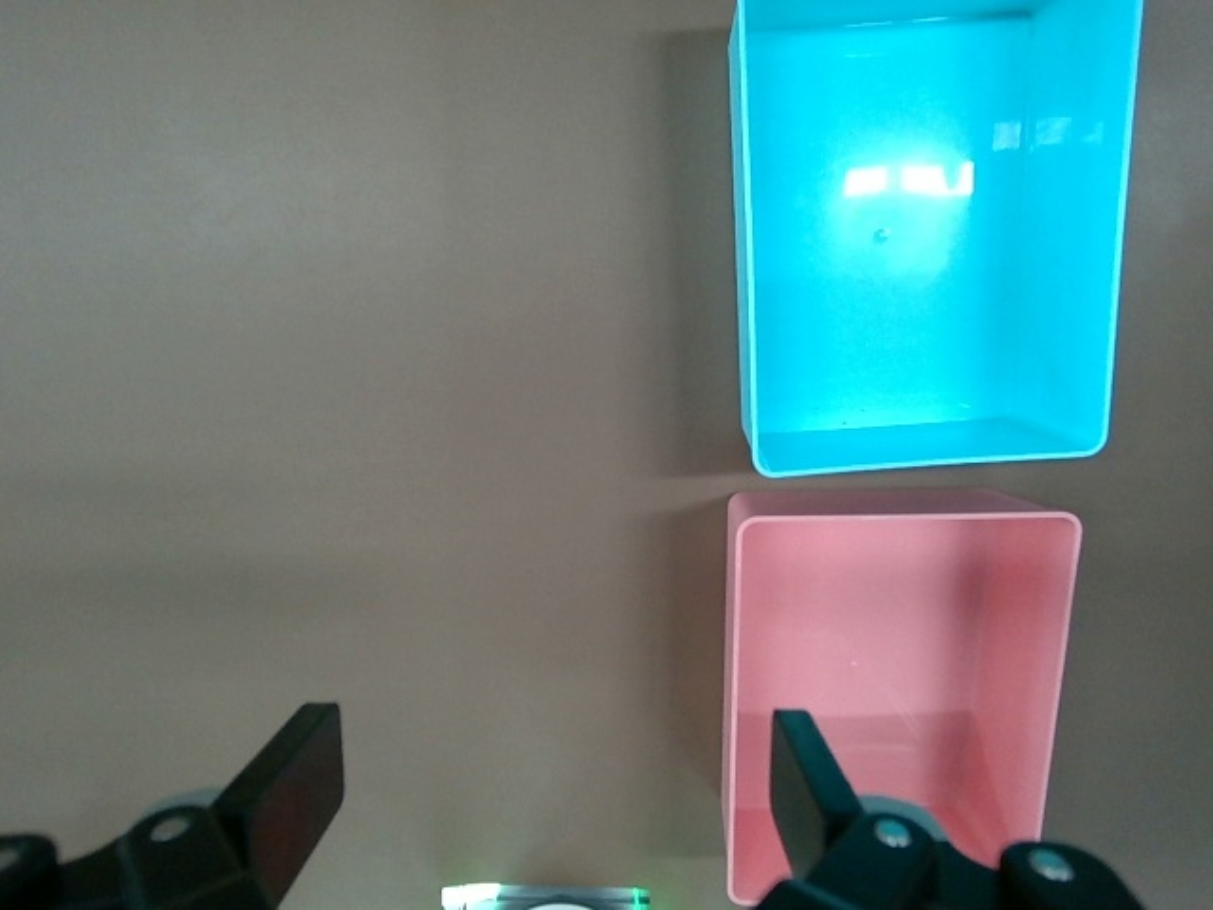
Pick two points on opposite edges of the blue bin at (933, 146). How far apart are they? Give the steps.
True size ≈ 24.6 cm
Edges: (738, 238), (1121, 238)
Size in pixels = 1121 - 738 = 383 px
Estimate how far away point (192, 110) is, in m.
0.54
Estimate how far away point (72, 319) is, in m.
0.58
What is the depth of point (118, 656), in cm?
63.7
